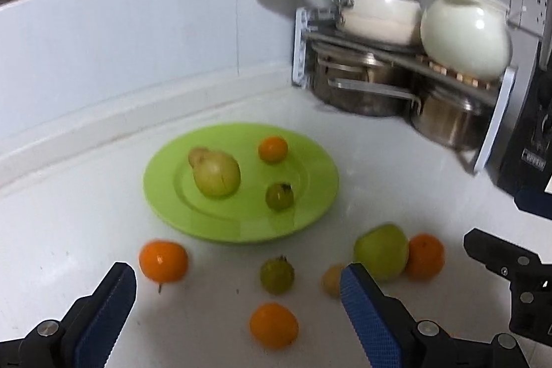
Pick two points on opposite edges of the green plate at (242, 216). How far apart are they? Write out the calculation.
True span ≈ 21.6 cm
Edges: (143, 183), (338, 183)
Span in pixels = 338 - 143 = 195 px
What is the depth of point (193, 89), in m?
0.49
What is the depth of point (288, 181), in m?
0.35
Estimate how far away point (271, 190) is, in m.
0.30
